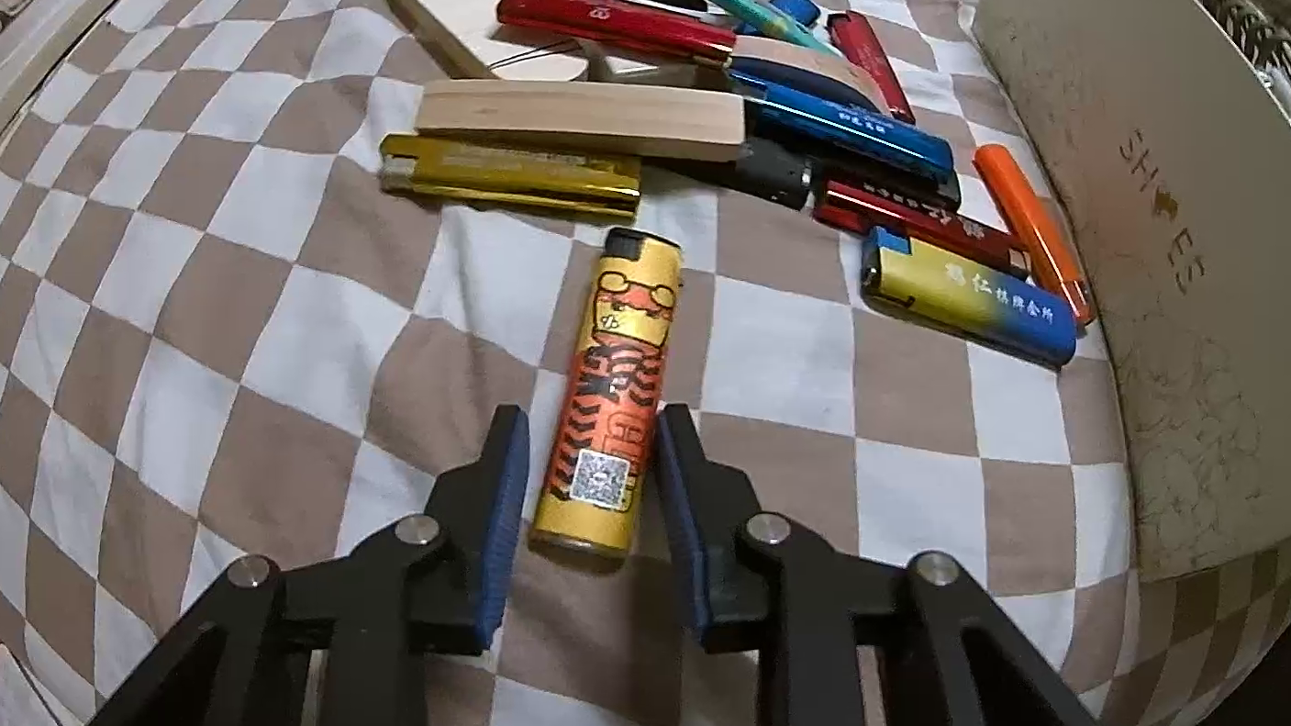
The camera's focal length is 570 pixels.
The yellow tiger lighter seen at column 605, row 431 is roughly 0.020 meters across.
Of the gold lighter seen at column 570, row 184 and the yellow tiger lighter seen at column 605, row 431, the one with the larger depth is the gold lighter.
